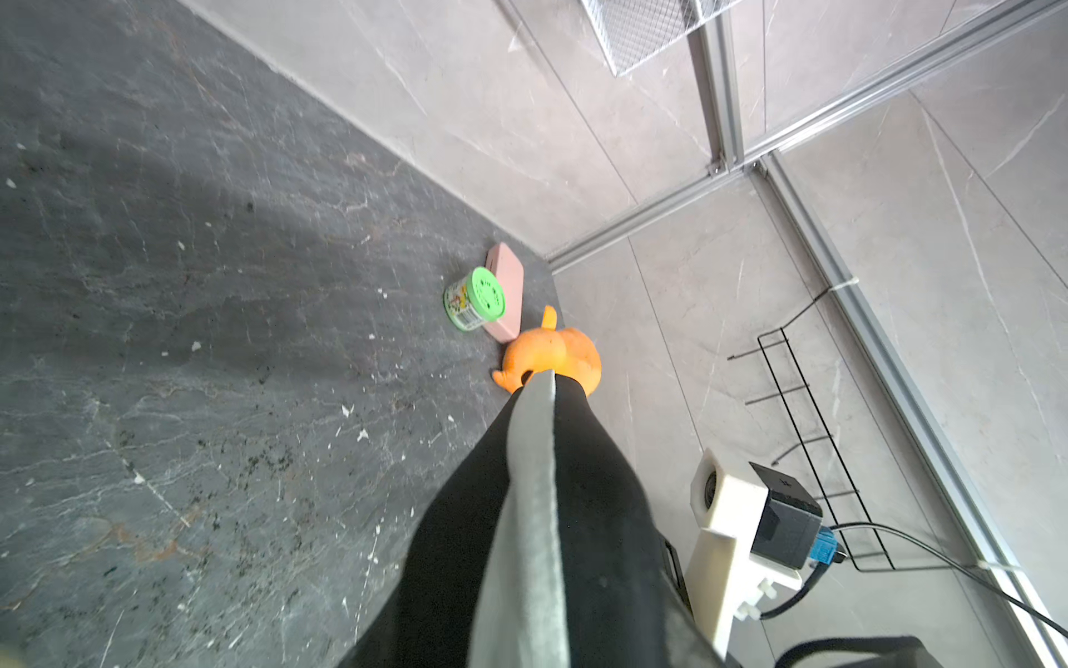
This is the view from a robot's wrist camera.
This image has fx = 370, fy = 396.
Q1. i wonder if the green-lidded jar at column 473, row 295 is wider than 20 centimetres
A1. no

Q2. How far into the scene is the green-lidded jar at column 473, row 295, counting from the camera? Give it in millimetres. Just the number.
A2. 462

